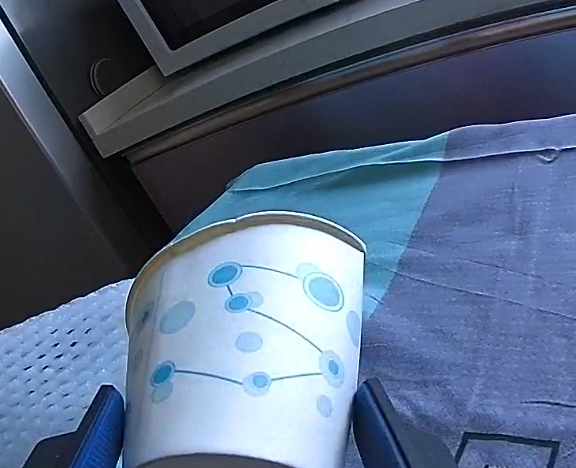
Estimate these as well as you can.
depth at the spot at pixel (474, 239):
26.5 cm
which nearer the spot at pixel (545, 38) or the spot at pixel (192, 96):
the spot at pixel (545, 38)
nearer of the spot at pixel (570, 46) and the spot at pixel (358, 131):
the spot at pixel (570, 46)
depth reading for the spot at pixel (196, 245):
13.9 cm
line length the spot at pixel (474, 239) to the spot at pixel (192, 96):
51.7 cm
